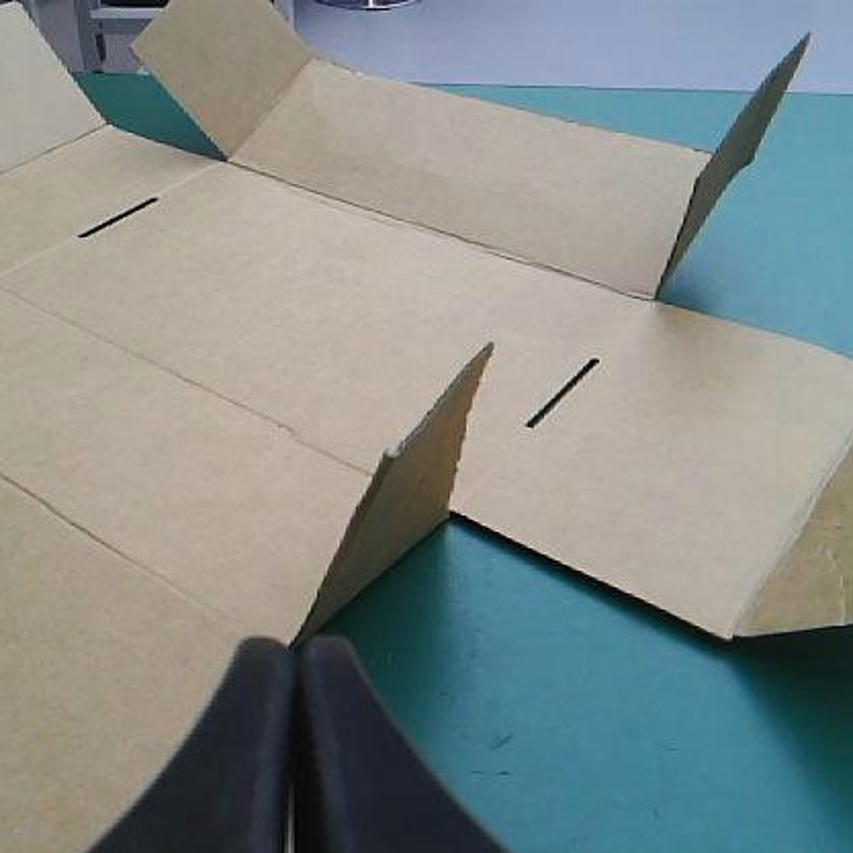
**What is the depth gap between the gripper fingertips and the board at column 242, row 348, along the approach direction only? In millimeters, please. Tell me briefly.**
Approx. 350 mm.

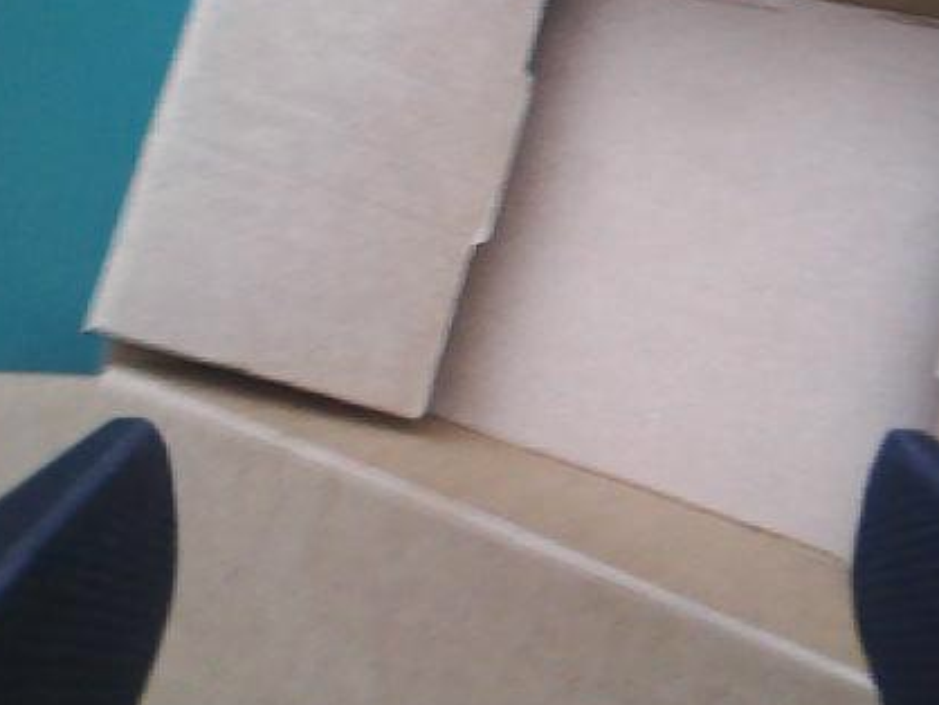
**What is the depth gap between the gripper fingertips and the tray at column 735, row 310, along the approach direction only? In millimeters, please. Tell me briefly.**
Approx. 232 mm.

